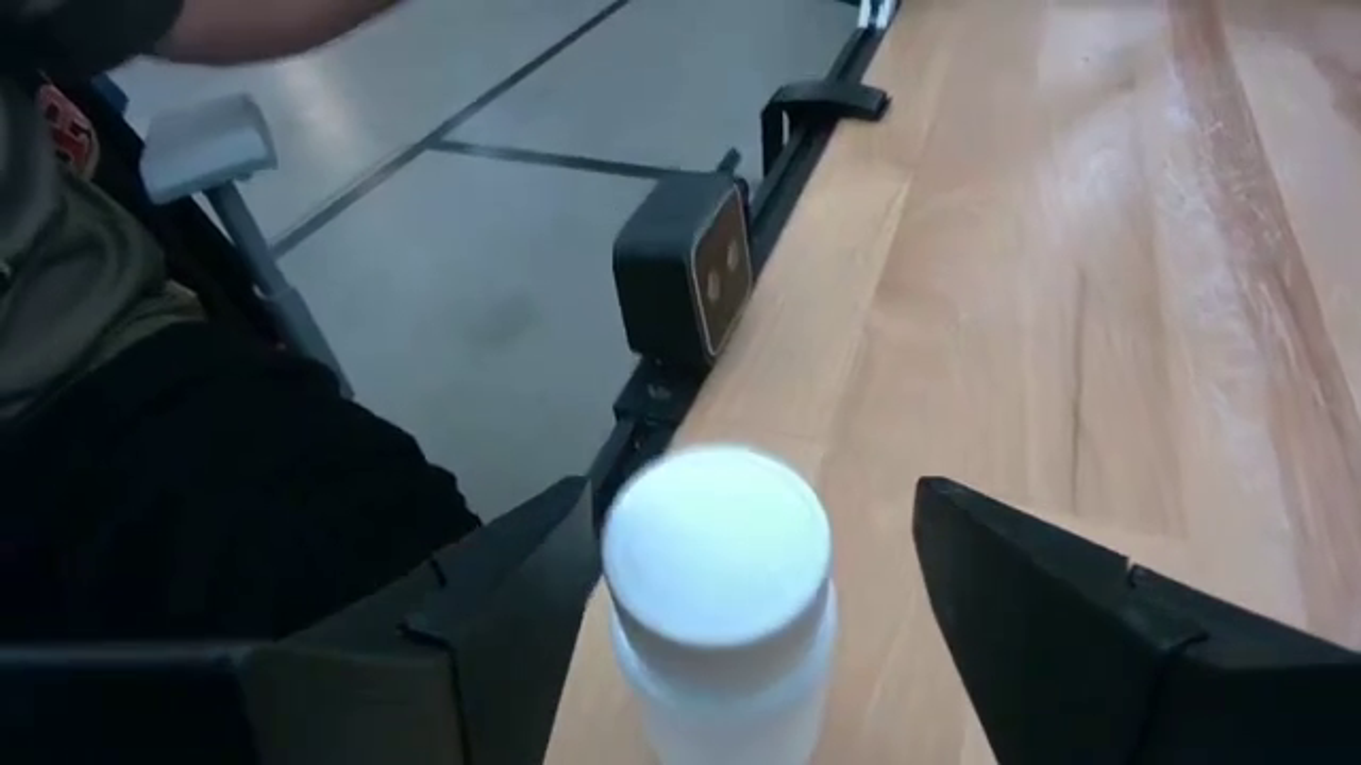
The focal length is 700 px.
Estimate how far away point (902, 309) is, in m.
0.247
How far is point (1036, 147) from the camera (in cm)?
31.9
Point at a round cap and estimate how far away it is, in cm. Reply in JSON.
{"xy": [715, 553], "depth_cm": 9.8}
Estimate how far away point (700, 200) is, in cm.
21.1
